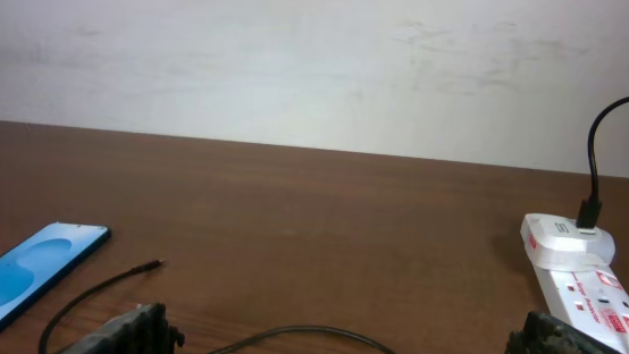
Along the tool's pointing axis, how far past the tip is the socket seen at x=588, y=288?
Close to 18.4 cm.
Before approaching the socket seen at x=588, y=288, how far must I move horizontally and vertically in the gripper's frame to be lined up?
Shift 20.9 cm right and 13.9 cm down.
